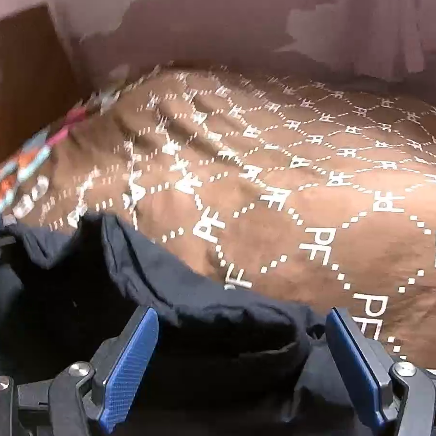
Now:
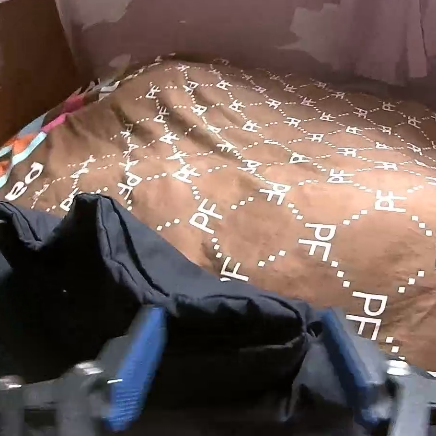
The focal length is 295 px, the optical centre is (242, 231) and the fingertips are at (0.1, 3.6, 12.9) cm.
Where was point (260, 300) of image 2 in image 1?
[254, 309]
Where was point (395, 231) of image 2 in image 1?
[394, 232]
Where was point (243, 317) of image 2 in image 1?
[239, 326]
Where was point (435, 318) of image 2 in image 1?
out of view
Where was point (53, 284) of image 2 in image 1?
[60, 295]
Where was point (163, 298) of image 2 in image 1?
[167, 309]
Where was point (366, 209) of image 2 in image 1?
[365, 211]
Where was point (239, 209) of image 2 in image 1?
[241, 216]
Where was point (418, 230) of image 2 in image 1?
[417, 229]
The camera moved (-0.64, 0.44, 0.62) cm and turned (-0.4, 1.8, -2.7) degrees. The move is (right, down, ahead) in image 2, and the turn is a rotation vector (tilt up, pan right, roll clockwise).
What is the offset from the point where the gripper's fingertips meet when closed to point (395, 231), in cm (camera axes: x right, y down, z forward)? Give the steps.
In image 1: (394, 232)
Lens distortion: significant, but it mostly cancels in the depth
With the camera's turn undone = (394, 232) rotated by (0.4, -1.8, 2.7) degrees = (382, 237)
Shift in x = 382 - 395 = -13 px
Pixels from centre = 382 - 242 = 140 px
Depth = (focal length · move right - pixels from centre · move ahead) / shift = (295 · (-0.64) - 140 · 0.62) / (-13) = (-188.8 - 86.8) / (-13) = -275.6 / (-13) = 21.2 cm
Right of the camera ≈ 12.2 cm
Down from the camera ≈ 0.0 cm
Offset = (right, down, depth) - fingertips = (12.2, 0.0, 21.2) - (0.1, 3.6, 12.9) = (12.1, -3.6, 8.3) cm
If I closed now, would that point be between the fingertips? no
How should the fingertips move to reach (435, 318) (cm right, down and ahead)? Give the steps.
In image 1: out of view, so can't triangulate
Depth ≈ 15.7 cm
Right of the camera ≈ 12.7 cm
Down from the camera ≈ 5.7 cm
Offset = (right, down, depth) - fingertips = (12.7, 5.7, 15.7) - (0.1, 3.6, 12.9) = (12.6, 2.1, 2.8) cm
If I closed now, would that point be between the fingertips? no
